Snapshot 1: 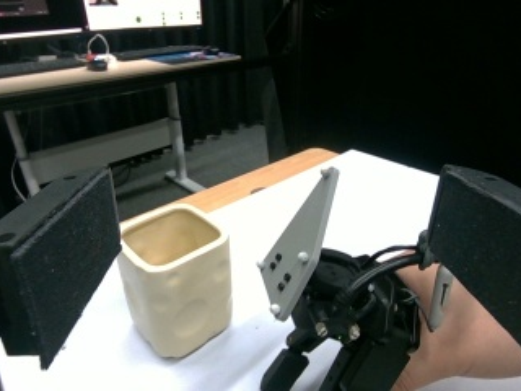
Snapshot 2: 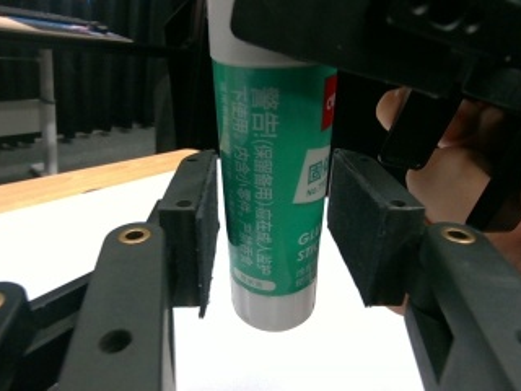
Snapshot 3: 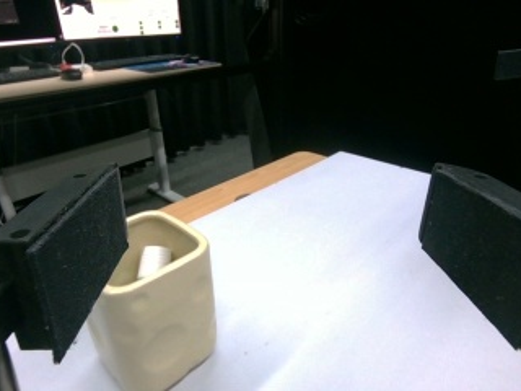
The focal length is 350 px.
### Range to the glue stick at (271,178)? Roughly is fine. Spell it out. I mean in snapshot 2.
eight centimetres

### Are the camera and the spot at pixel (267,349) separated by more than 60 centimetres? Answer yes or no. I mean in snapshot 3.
no

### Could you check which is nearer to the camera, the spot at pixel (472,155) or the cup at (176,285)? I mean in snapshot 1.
the cup at (176,285)

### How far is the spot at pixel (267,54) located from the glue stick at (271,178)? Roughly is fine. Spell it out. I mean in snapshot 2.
three centimetres

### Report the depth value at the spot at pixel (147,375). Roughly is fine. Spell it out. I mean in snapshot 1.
thirty centimetres

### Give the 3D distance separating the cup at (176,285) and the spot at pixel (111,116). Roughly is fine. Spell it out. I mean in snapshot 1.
one hundred ninety-eight centimetres

